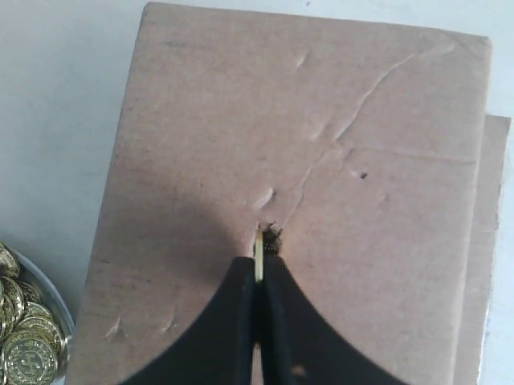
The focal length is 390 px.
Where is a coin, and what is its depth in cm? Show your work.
Location: (40, 325)
Endpoints: (24, 319), (64, 343)
Size in the image = sqrt((64 - 24)^2 + (343 - 319)^2) = 47 px
Physical size: about 3.1 cm
Distance from the camera = focal length * physical size / size in the image = 390 * 3.1 / 47 = 25.7 cm
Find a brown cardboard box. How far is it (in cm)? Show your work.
Location: (334, 130)
Endpoints: (105, 193), (471, 226)
Size in the image = sqrt((471 - 105)^2 + (226 - 193)^2) = 367 px
Physical size: about 13.5 cm
Distance from the camera = focal length * physical size / size in the image = 390 * 13.5 / 367 = 14.3 cm
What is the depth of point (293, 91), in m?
0.151
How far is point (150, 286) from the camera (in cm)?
14.9
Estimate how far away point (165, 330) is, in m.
0.146
